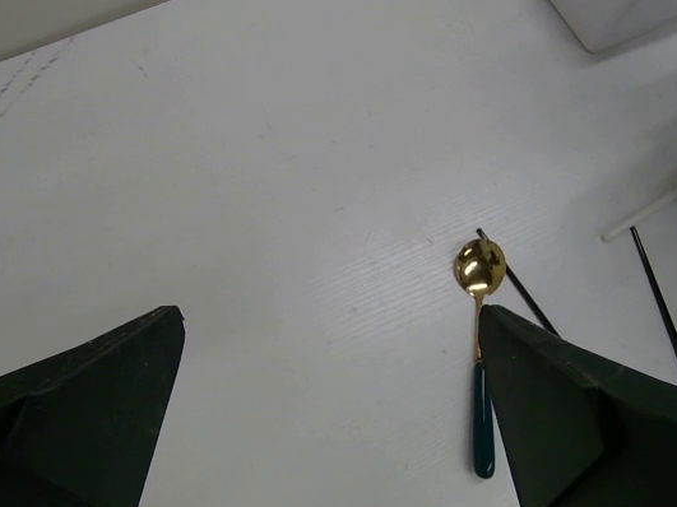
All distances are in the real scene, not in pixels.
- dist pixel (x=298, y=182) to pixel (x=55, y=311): 8.9 inches
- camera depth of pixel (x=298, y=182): 17.3 inches
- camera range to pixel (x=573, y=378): 3.4 inches
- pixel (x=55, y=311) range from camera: 15.8 inches
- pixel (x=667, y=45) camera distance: 19.3 inches
